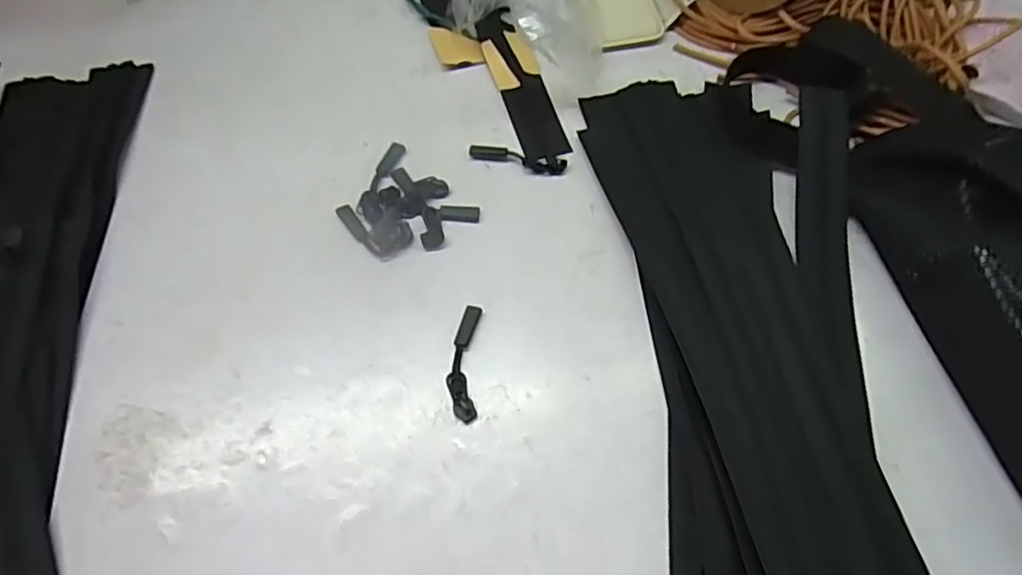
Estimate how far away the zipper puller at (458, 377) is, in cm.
33.3
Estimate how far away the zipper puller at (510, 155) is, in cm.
39.0
